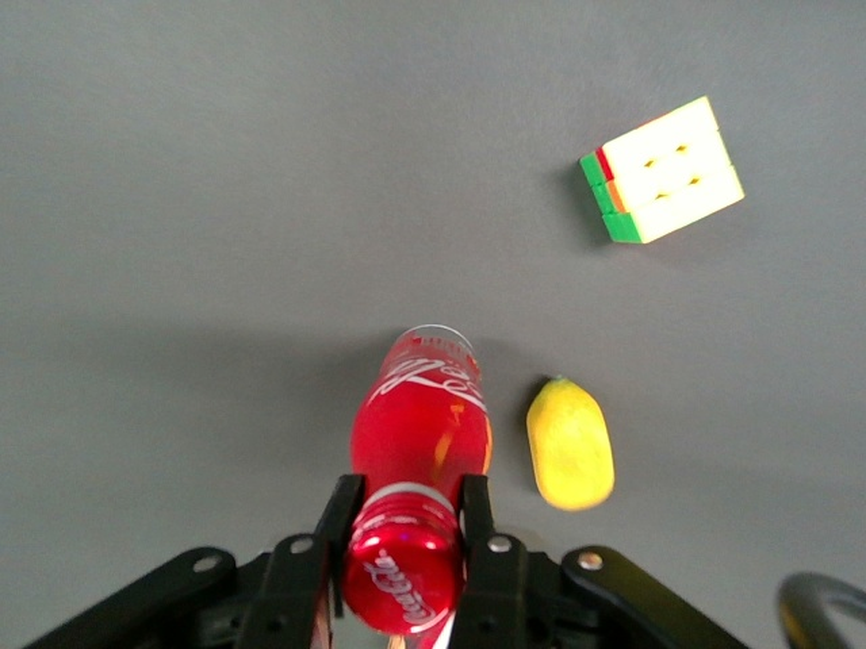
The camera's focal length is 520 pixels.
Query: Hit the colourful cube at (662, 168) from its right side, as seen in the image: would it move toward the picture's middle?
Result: yes
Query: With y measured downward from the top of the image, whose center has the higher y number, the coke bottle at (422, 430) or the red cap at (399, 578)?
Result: the red cap
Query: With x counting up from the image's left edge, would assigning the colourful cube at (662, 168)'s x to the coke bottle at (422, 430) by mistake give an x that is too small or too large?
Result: too large
